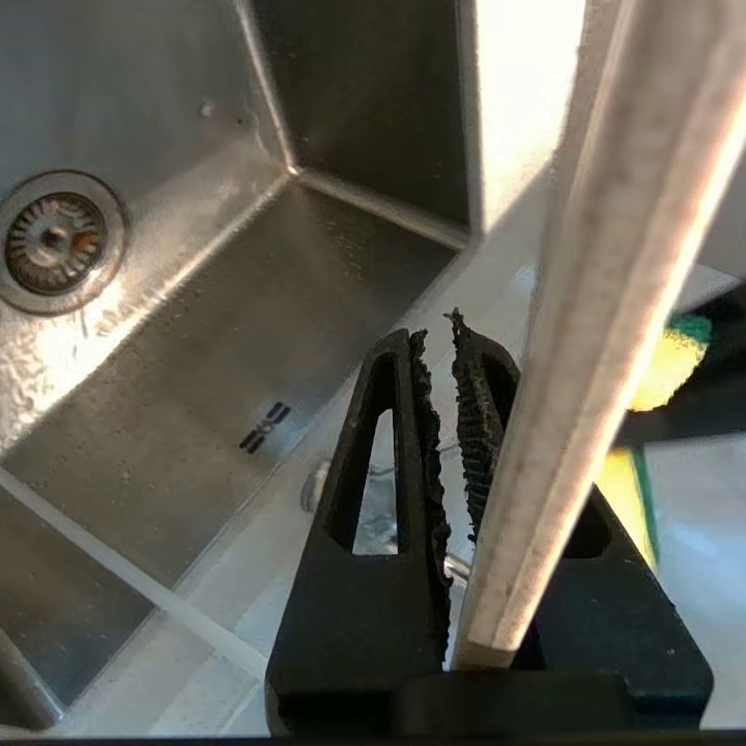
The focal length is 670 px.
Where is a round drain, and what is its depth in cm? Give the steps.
Location: (53, 241)
Opposite edges: (1, 296), (108, 188)
Size in the image = √((108 - 1)² + (296 - 188)²) = 152 px
Actual size ≈ 11.5 cm
Distance = focal length × actual size / size in the image = 670 × 11.5 / 152 = 50.7 cm
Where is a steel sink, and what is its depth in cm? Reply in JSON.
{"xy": [179, 395], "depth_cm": 55.8}
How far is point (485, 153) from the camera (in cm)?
53.4
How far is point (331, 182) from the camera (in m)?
0.657
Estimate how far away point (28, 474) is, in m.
0.533
